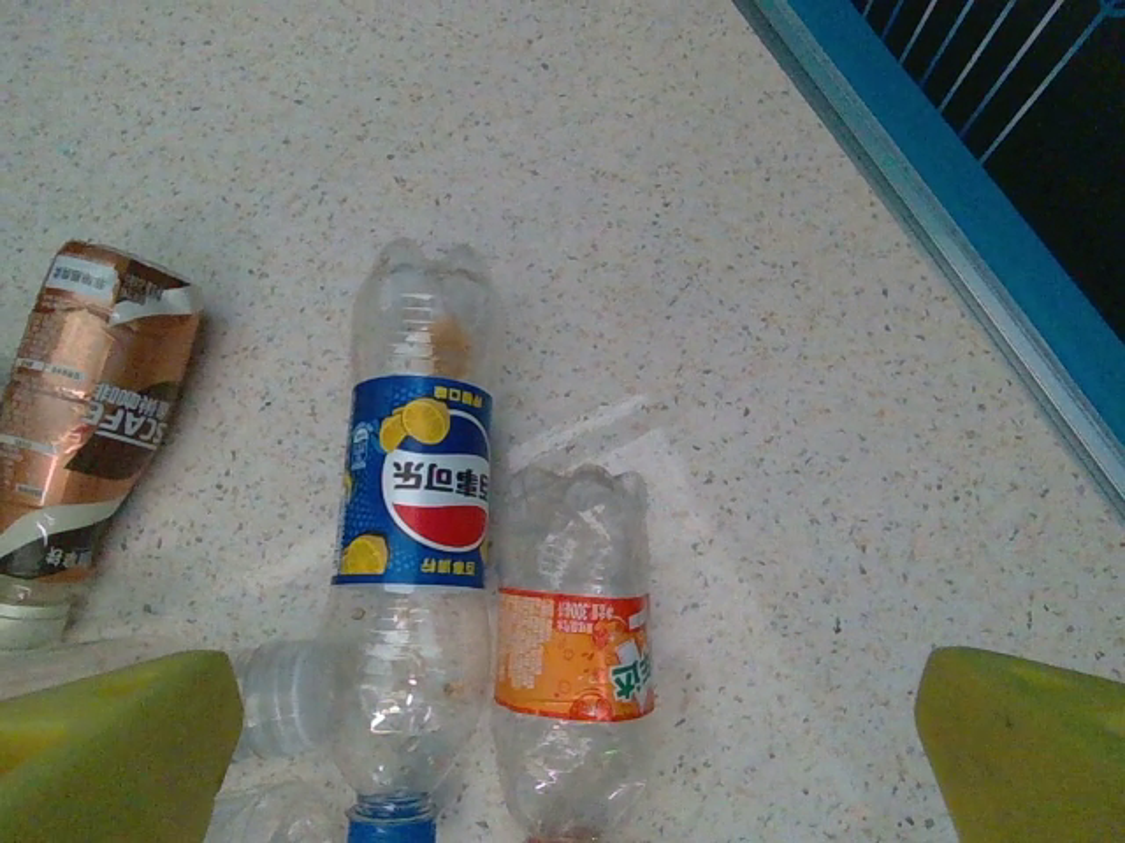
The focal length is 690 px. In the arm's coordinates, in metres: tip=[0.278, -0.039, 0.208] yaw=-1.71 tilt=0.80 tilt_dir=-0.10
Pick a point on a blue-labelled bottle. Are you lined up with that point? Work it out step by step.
Blue-labelled bottle: at (408, 610)
Spot straight below the gripper: (590, 675)
Gap right in the picture ≈ -0.061 m
Gap up in the picture ≈ 0.021 m
Picture right, in the arm's axes = (cos(yaw), sin(yaw)) = (cos(-1.71), sin(-1.71)) = (-0.139, -0.990)
Picture up, in the arm's axes = (-sin(yaw), cos(yaw)) = (0.990, -0.139)
Move = gap right * picture right + gap up * picture up = -0.061 * (-0.139, -0.990) + 0.021 * (0.990, -0.139) = (0.029, 0.057) m
Target = tip + move = (0.278, -0.039) + (0.029, 0.057) = (0.307, 0.018) m
Distance to move = sqrt(0.029^2 + 0.057^2) = 0.064 m
Lined up (within 0.02 m)? 0.064 >= 0.02, so no
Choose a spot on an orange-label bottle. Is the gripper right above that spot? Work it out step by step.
Orange-label bottle: at (575, 659)
Spot straight below the gripper: (590, 675)
Gap right in the picture ≈ -0.005 m
Gap up in the picture ≈ 0.004 m
Picture right, in the arm's axes = (cos(yaw), sin(yaw)) = (cos(-1.71), sin(-1.71)) = (-0.139, -0.990)
Picture up, in the arm's axes = (-sin(yaw), cos(yaw)) = (0.990, -0.139)
Move = gap right * picture right + gap up * picture up = -0.005 * (-0.139, -0.990) + 0.004 * (0.990, -0.139) = (0.005, 0.004) m
Target = tip + move = (0.278, -0.039) + (0.005, 0.004) = (0.283, -0.035) m
Distance to move = sqrt(0.005^2 + 0.004^2) = 0.006 m
Lined up (within 0.02 m)? 0.006 < 0.02, so yes
